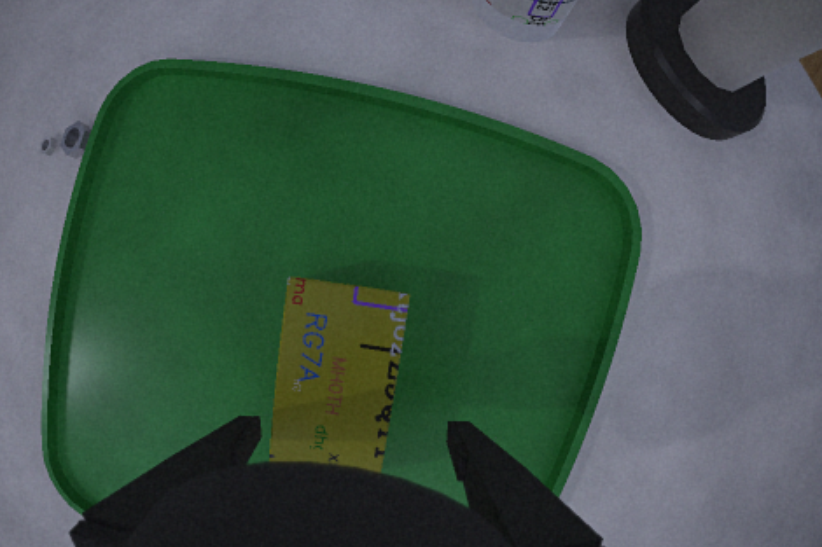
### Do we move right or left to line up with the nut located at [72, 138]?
left

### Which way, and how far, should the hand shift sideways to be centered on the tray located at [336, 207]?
left: 0.8 cm

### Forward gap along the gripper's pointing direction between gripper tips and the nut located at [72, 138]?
about 4.1 cm

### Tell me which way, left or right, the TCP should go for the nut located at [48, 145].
left

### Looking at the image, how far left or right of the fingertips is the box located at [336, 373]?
left: 0.5 cm

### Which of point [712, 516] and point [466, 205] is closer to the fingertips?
point [466, 205]

